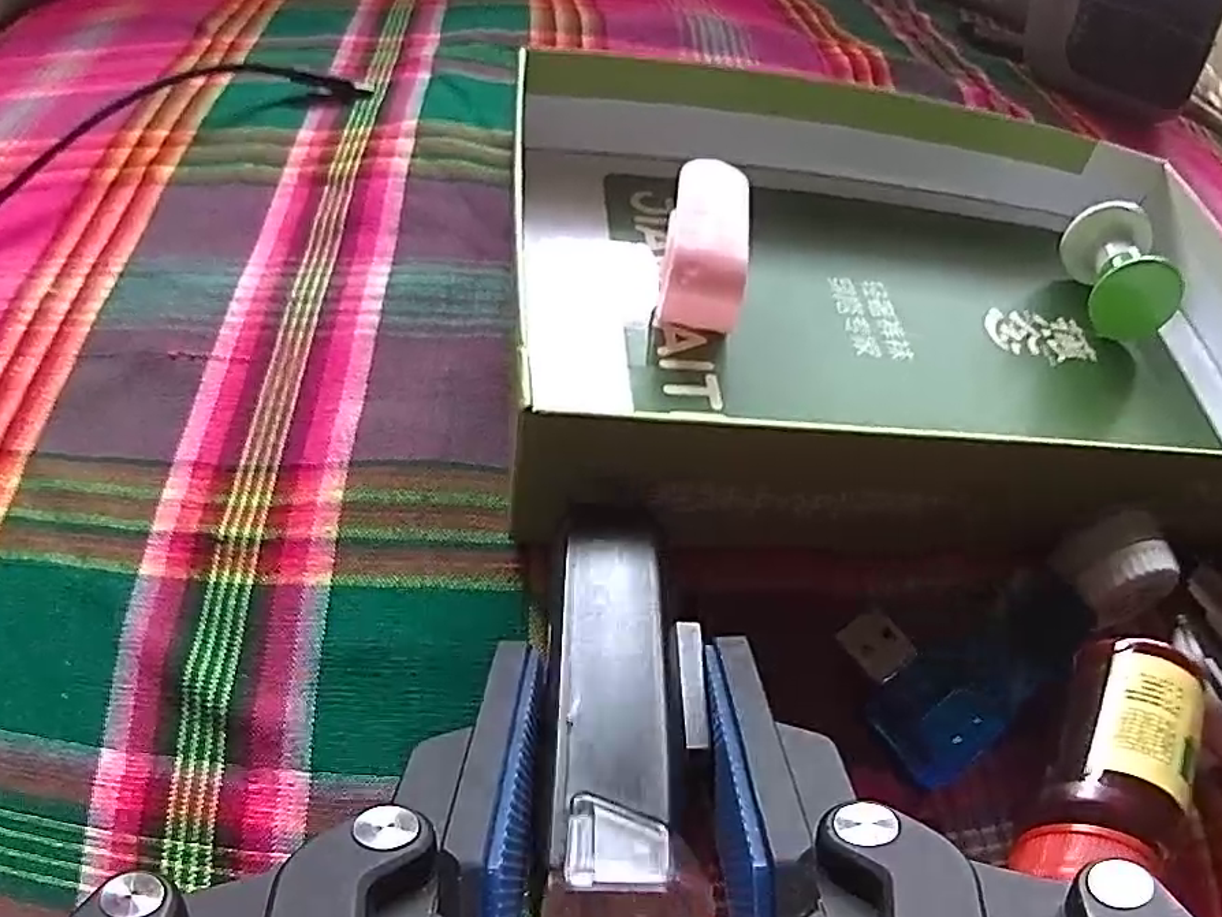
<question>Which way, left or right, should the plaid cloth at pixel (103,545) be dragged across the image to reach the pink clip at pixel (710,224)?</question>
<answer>Right.</answer>
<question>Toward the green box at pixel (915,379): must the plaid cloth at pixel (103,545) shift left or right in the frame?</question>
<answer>Right.</answer>
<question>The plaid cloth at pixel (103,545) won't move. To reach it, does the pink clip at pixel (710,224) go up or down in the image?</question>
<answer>Down.</answer>
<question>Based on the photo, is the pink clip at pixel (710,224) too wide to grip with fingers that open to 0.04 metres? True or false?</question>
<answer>False.</answer>
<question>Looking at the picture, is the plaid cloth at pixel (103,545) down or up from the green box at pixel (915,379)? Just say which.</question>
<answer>Down.</answer>
